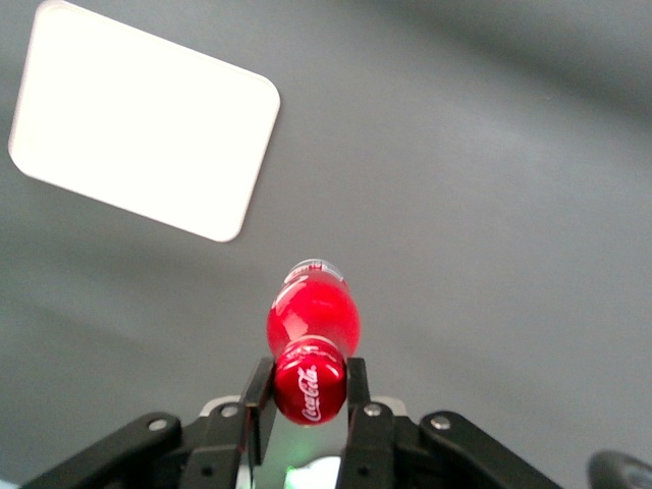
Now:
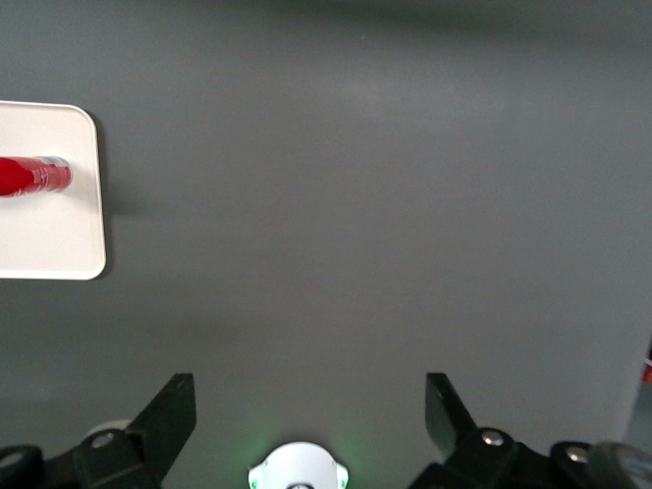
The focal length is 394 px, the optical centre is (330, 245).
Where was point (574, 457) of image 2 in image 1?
on the gripper
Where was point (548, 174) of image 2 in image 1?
out of view
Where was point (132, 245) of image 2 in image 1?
[281, 228]
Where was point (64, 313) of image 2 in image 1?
[194, 273]
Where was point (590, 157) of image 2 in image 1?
out of view
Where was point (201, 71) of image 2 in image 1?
[402, 88]
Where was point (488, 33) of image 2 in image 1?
out of view
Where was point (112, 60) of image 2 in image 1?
[327, 56]
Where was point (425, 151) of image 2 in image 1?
[582, 220]
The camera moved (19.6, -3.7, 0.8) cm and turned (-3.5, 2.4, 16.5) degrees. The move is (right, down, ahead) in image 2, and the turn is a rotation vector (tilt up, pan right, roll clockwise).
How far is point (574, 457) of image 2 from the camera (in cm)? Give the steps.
Same point in image 1: it moves with the camera, so can't triangulate
Depth ≈ 8.5 cm
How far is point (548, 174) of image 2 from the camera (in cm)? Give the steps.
Same point in image 1: out of view, so can't triangulate
Depth ≈ 65.9 cm
